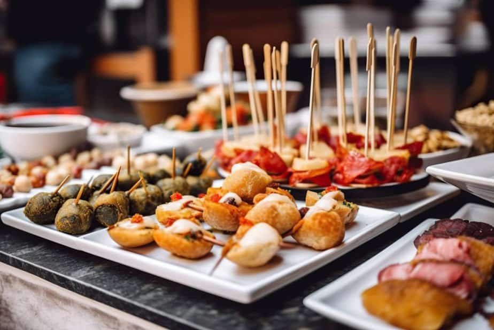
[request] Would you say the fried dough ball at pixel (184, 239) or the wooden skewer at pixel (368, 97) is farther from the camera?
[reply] The wooden skewer
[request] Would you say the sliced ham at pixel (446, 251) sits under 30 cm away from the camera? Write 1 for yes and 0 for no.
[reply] 0
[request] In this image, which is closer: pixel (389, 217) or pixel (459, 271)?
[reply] Pixel (459, 271)
